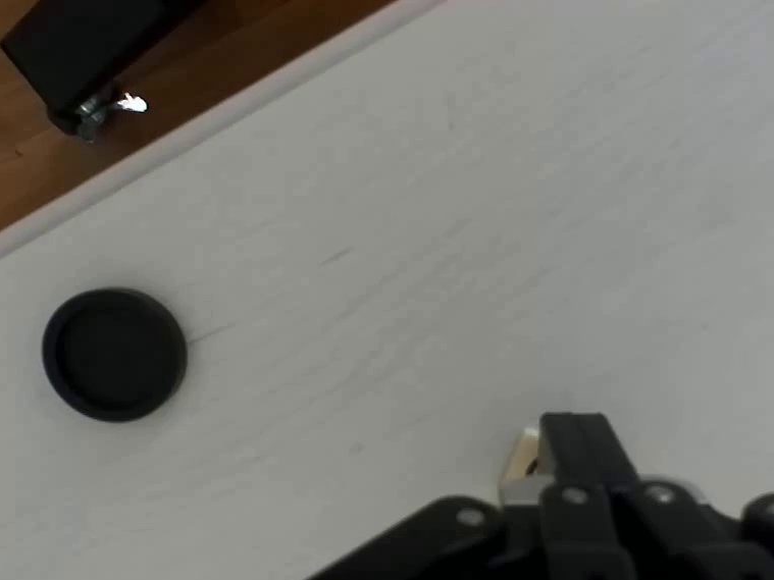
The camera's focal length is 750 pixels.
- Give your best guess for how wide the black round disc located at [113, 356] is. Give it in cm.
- 3 centimeters wide.
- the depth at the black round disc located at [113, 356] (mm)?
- 173 millimeters.
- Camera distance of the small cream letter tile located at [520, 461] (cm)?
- The camera is 18 centimeters from the small cream letter tile located at [520, 461].
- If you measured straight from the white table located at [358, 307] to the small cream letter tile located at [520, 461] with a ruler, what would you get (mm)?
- Close to 54 millimeters.
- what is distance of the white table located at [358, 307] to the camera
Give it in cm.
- Somewhere near 17 centimeters.
